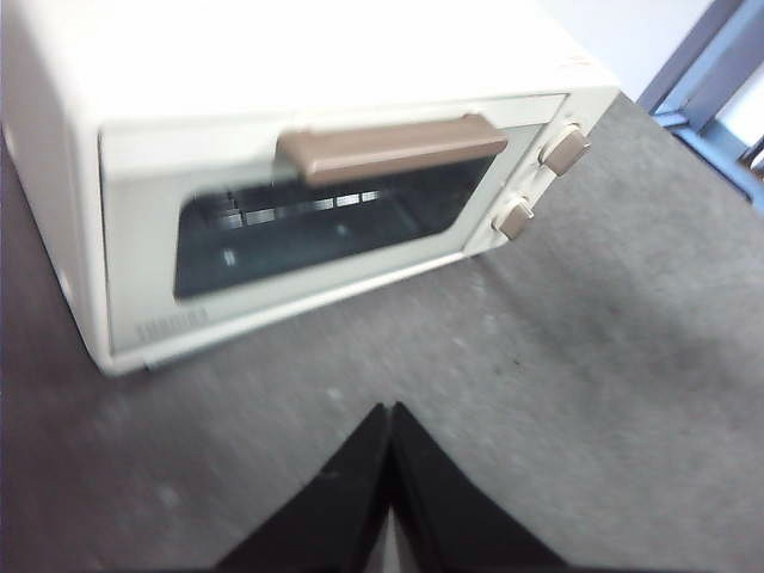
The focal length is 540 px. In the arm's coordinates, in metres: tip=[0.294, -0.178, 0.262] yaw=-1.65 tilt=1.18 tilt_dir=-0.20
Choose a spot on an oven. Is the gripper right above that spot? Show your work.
Oven: pixel (310, 179)
Where the gripper would land: below the image
Error right in the image ≈ -0.027 m
Error up in the image ≈ 0.141 m
Image right, in the arm's axes = (cos(yaw), sin(yaw)) = (cos(-1.65), sin(-1.65)) = (-0.079, -0.997)
Image up, in the arm's axes = (-sin(yaw), cos(yaw)) = (0.997, -0.079)
Move = error right × image right + error up × image up = -0.027 × (-0.079, -0.997) + 0.141 × (0.997, -0.079) = (0.143, 0.016) m
Target = tip + move = (0.294, -0.178) + (0.143, 0.016) = (0.437, -0.162) m
Length of the move = √(0.143² + 0.016²) = 0.144 m
Lined up (within 0.02 m)? 0.144 ≥ 0.02, so no
